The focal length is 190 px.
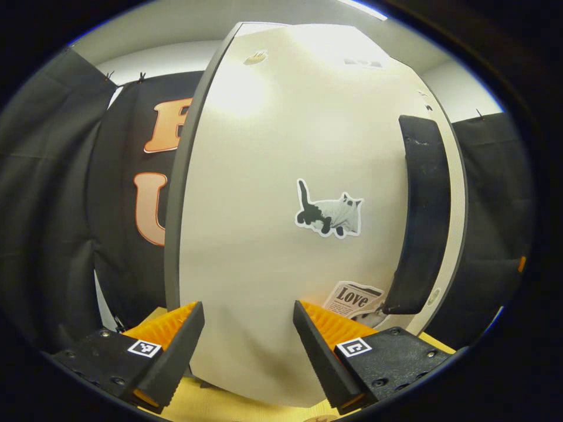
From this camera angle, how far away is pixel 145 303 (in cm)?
58.8

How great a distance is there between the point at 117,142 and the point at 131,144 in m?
0.087

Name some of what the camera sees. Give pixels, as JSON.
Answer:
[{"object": "dark vertical handle", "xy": [423, 217]}]

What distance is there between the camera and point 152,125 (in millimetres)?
591

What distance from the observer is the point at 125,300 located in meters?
0.548

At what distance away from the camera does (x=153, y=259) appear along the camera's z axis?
0.600 metres

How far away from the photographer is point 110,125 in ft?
1.696

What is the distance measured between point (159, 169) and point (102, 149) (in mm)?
367

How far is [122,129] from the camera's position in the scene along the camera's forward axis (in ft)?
1.808

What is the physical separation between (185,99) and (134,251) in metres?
0.802

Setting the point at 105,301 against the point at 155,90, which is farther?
the point at 155,90

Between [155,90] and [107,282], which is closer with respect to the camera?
[107,282]

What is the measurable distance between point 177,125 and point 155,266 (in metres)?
0.676

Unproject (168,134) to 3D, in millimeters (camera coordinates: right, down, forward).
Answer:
(-450, -366, 606)

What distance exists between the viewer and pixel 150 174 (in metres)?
0.589

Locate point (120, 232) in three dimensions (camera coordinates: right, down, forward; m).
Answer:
(-0.667, 0.106, 0.566)

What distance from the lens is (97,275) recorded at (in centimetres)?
47.9
